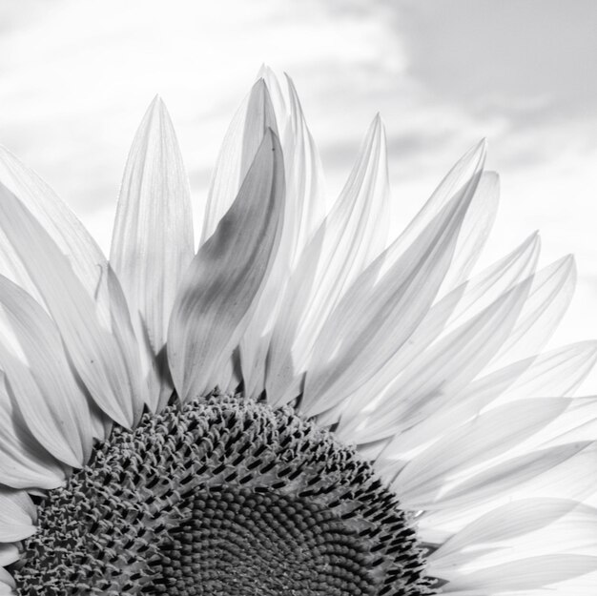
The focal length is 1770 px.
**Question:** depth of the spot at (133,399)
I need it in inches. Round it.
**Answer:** 17 in.

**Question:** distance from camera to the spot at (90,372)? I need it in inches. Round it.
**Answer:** 16 in.

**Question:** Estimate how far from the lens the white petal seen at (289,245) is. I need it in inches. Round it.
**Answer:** 18 in.

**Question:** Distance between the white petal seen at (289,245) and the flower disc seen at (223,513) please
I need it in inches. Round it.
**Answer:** 3 in.

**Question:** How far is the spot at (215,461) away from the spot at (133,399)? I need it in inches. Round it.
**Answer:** 1 in.

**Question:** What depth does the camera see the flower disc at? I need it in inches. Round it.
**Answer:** 16 in.

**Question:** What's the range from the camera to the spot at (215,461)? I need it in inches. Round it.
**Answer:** 17 in.

